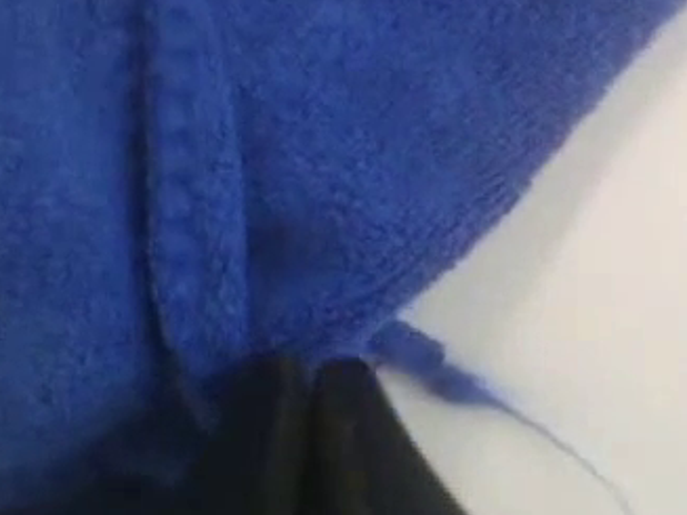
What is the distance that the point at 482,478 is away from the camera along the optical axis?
6.03 inches

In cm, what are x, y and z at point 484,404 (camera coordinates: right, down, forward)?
(2.0, 2.1, 15.2)

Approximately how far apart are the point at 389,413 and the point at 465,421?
0.167ft

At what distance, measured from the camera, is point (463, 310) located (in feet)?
0.496

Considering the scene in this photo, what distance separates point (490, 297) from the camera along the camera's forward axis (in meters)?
0.150

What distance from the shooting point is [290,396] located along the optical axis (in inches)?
4.15

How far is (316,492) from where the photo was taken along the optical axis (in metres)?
0.099

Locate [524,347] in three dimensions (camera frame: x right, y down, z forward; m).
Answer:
(0.026, 0.013, 0.150)

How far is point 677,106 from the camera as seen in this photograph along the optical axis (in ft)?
0.471

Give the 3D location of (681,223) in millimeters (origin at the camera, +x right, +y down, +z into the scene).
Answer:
(47, -5, 145)

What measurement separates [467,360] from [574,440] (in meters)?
0.018

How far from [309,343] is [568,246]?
0.042 meters

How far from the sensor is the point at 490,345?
15.1cm

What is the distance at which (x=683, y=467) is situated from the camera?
148mm

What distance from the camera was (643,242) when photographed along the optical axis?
0.146 meters
